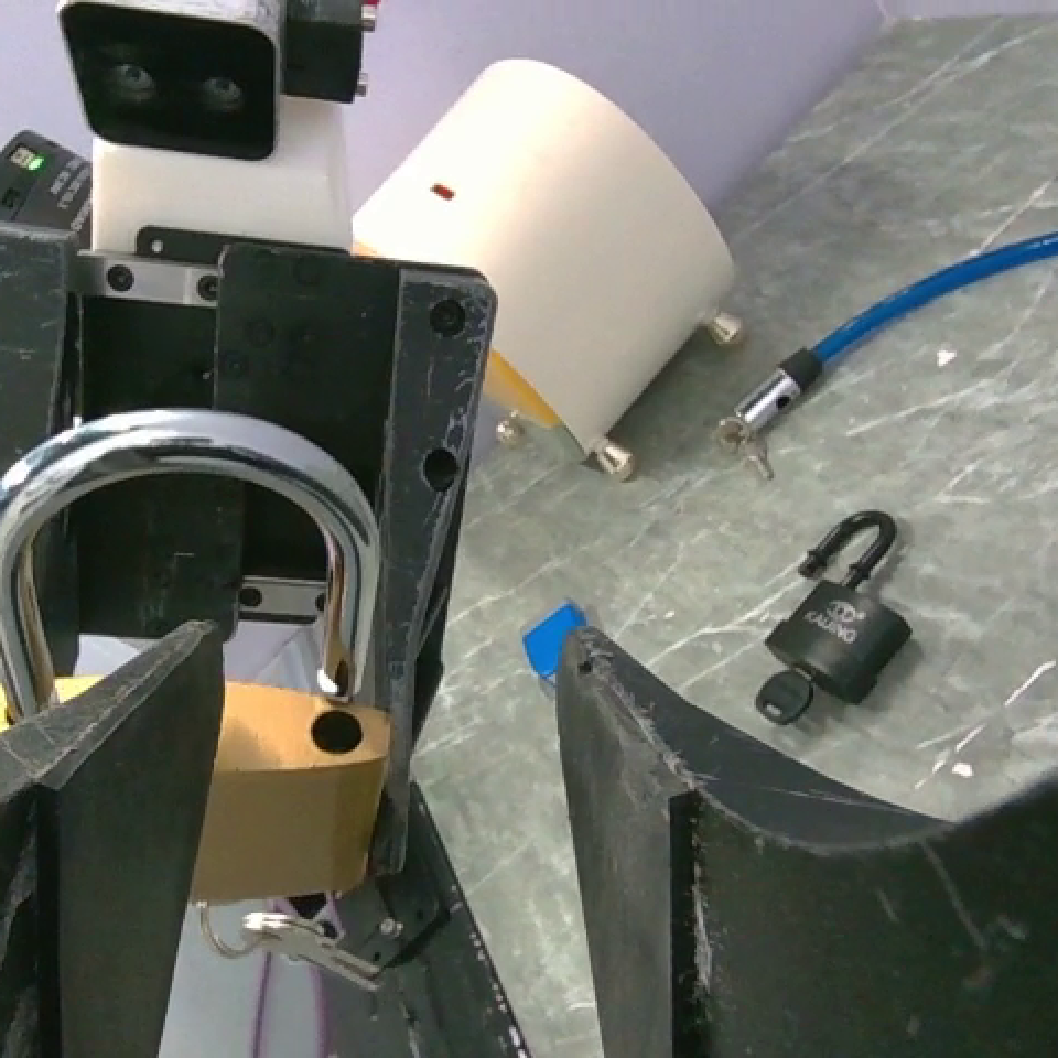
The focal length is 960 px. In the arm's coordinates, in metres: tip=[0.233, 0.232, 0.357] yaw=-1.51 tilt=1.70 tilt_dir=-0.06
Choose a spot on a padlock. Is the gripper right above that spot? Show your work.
Padlock: at (283, 772)
Spot straight below the gripper: below the picture
Error right in the picture: about -0.025 m
Error up in the picture: about -0.012 m, after correcting for the viewing angle (in raw pixels, the point is above the landing spot)
Picture right, in the arm's axes = (cos(yaw), sin(yaw)) = (cos(-1.51), sin(-1.51)) = (0.061, -0.998)
Picture up, in the arm's axes = (-sin(yaw), cos(yaw)) = (0.998, 0.061)
Move = error right * picture right + error up * picture up = -0.025 * (0.061, -0.998) + (-0.012) * (0.998, 0.061) = (-0.014, 0.024) m
Target = tip + move = (0.233, 0.232) + (-0.014, 0.024) = (0.219, 0.256) m
Length of the move = sqrt((-0.014)^2 + 0.024^2) = 0.028 m
Lined up (within 0.02 m)? 0.028 >= 0.02, so no
